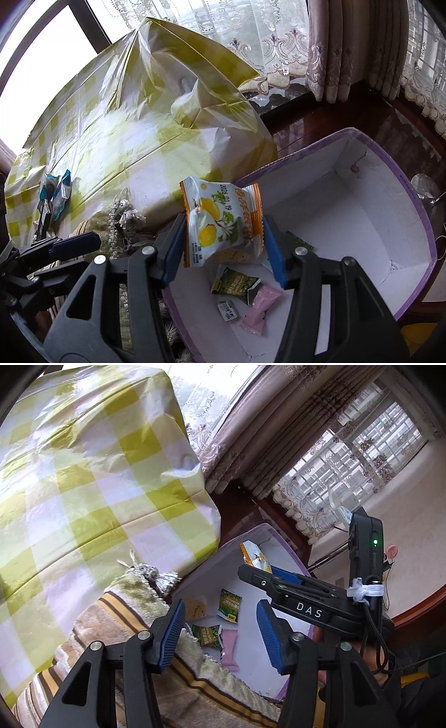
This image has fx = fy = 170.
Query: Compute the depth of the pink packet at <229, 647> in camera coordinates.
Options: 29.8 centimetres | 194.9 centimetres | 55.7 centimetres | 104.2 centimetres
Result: 29.8 centimetres
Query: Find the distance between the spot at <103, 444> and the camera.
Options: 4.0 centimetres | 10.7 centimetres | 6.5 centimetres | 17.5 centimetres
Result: 17.5 centimetres
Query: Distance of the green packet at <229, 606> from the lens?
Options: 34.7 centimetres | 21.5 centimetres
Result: 34.7 centimetres
